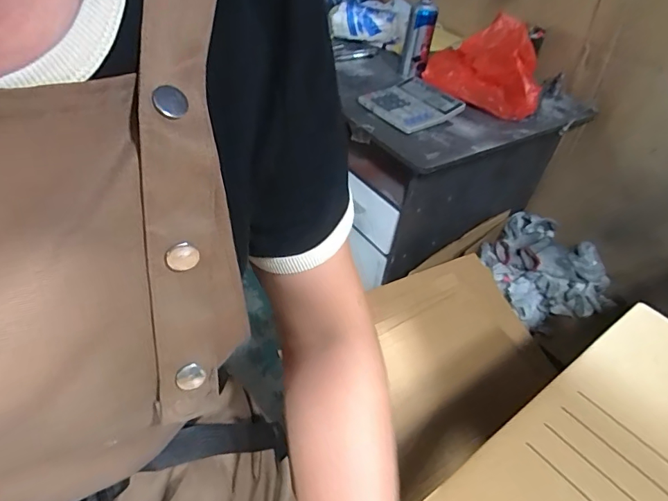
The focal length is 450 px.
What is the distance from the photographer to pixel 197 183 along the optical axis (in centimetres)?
19.2

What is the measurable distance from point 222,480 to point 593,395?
0.42 m

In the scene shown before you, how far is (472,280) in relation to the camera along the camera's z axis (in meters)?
1.14

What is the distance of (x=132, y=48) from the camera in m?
0.17

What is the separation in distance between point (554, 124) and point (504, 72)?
17.3 centimetres

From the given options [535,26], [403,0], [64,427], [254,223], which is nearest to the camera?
[64,427]

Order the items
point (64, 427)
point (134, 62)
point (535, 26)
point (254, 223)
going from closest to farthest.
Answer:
1. point (134, 62)
2. point (64, 427)
3. point (254, 223)
4. point (535, 26)

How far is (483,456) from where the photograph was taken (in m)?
0.45

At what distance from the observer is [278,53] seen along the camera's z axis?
213mm

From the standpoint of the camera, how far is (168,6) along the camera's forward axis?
0.18 metres

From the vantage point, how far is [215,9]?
7.72 inches

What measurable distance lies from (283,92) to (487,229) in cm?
115.1

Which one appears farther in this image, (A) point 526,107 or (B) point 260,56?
(A) point 526,107

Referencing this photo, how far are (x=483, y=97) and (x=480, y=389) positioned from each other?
68.9 cm

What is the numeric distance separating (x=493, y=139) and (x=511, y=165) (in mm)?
191

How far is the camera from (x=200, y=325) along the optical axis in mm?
225

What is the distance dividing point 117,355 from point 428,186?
0.87 metres

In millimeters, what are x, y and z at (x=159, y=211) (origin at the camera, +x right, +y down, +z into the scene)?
(-74, -17, 191)

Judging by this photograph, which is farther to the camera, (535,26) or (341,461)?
(535,26)

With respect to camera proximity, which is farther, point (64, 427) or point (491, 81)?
point (491, 81)

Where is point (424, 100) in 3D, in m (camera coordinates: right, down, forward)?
(0.201, -0.334, 1.018)

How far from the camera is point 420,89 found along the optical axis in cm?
106.8

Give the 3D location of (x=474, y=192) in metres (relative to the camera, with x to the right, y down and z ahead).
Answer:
(0.349, -0.143, 1.138)
